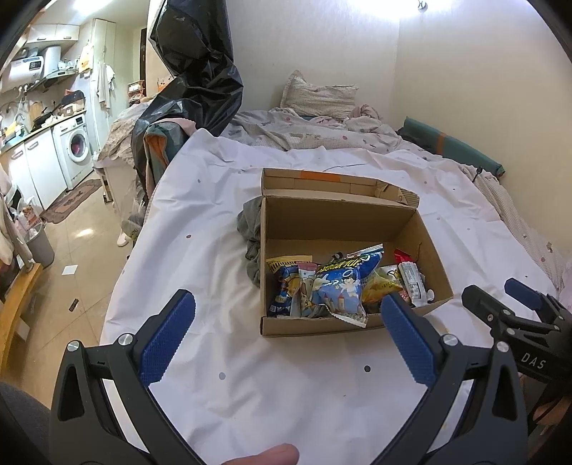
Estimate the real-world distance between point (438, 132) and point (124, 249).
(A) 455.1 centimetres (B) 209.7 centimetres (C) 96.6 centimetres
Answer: B
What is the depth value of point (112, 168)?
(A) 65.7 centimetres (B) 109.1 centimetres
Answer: A
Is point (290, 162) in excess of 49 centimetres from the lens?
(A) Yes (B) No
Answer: A
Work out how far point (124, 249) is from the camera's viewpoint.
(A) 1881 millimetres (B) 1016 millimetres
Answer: B
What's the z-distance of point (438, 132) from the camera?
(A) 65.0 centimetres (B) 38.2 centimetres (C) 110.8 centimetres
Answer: C
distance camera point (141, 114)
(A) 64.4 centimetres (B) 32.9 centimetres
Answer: A
